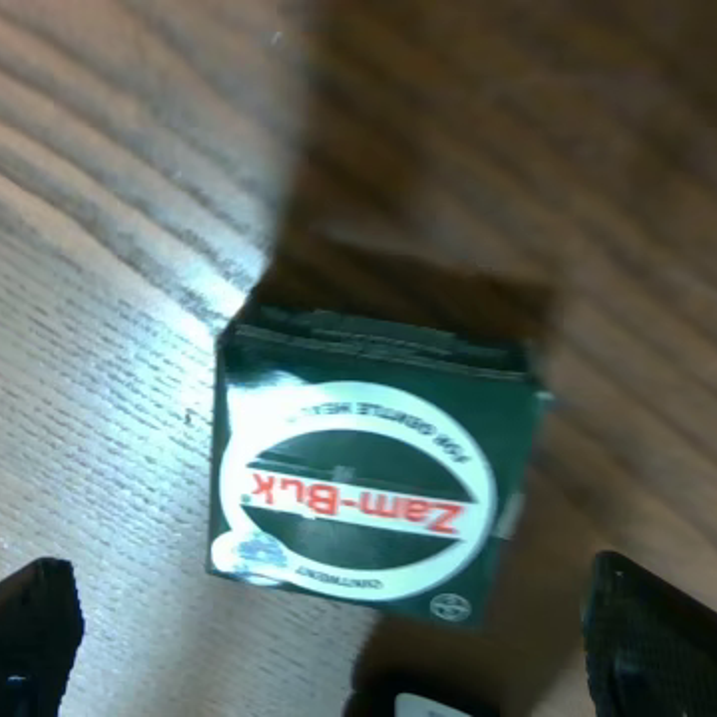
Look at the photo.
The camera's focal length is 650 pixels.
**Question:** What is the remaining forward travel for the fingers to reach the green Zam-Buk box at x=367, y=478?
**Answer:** 1.4 inches

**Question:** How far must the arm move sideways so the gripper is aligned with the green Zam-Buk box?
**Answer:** 0.5 inches right

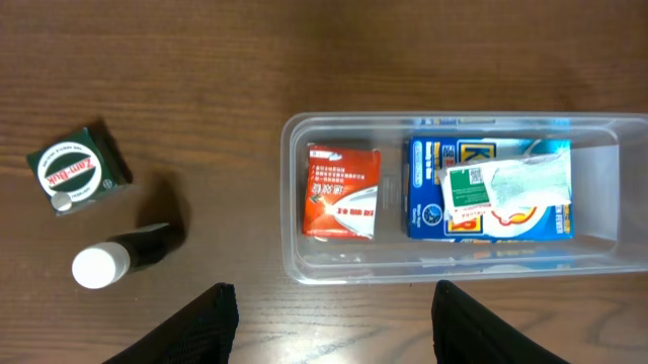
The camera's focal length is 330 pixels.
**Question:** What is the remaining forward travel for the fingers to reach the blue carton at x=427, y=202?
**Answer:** 8.4 inches

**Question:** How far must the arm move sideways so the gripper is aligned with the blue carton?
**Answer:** 4.0 inches right

